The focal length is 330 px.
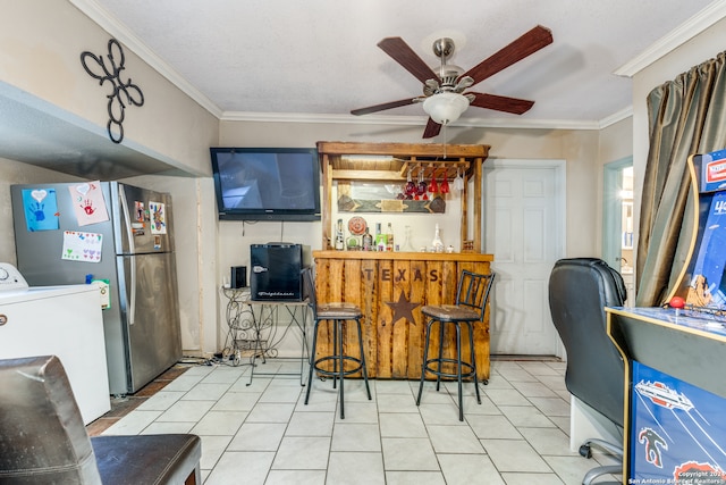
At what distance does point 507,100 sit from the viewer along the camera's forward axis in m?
2.16

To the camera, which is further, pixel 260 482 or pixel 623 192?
pixel 623 192

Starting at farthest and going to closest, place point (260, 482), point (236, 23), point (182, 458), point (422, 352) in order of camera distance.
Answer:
point (422, 352)
point (236, 23)
point (260, 482)
point (182, 458)

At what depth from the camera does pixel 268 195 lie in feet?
10.8

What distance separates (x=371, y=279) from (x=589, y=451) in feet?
5.88

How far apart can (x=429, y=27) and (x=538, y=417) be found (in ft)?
8.88

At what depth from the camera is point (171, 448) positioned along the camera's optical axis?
110 centimetres

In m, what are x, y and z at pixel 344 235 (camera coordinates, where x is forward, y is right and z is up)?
(3.52, -0.20, 0.07)

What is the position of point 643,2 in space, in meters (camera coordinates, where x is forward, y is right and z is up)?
(1.79, 1.54, 1.31)

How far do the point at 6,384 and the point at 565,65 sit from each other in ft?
10.6

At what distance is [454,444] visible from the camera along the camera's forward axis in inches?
78.0

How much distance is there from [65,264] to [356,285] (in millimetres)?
2259

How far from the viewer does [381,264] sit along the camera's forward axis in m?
2.85

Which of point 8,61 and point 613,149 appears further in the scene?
point 613,149

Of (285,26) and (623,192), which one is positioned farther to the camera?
(623,192)

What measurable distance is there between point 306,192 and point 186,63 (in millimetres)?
1405

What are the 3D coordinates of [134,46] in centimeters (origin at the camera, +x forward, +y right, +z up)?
(217, -151, 130)

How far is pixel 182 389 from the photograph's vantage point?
2.71 meters

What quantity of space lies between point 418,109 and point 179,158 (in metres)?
2.20

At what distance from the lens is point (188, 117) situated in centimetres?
291

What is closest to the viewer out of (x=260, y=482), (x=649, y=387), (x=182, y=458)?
(x=182, y=458)

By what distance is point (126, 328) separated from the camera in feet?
8.41

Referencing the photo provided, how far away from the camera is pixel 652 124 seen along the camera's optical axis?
2141mm
